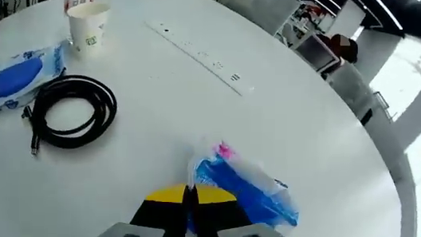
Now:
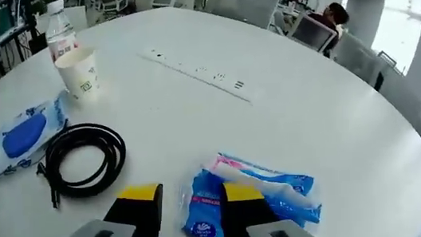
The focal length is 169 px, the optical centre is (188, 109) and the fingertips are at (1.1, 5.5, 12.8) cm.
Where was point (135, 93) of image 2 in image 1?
[137, 59]
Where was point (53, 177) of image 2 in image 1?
[38, 123]
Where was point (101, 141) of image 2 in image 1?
[94, 96]
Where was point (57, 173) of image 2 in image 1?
[42, 119]
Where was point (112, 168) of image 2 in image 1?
[98, 124]
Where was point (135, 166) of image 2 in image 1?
[122, 127]
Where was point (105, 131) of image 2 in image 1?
[100, 87]
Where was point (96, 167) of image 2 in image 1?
[83, 120]
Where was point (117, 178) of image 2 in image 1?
[102, 135]
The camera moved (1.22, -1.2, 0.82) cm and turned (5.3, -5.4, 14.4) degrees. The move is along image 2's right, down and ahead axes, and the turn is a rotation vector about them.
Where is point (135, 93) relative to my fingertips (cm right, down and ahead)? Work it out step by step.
In image 1: (137, 59)
Lens distortion: too large to triangulate
Depth by eye ≈ 28.7 cm
Right of the camera ≈ -9.3 cm
Down from the camera ≈ -2.8 cm
Offset = (right, down, depth) - fingertips = (-9.3, -2.8, 28.7) - (1.1, 5.5, 12.8) = (-10.4, -8.3, 15.9) cm
Would closing now pinch that exact spot? no
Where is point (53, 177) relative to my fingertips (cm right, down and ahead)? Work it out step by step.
In image 1: (38, 123)
Lens distortion: too large to triangulate
Depth by eye ≈ 14.5 cm
Right of the camera ≈ -16.5 cm
Down from the camera ≈ 8.3 cm
Offset = (right, down, depth) - fingertips = (-16.5, 8.3, 14.5) - (1.1, 5.5, 12.8) = (-17.6, 2.8, 1.7) cm
Would closing now pinch that exact spot? no
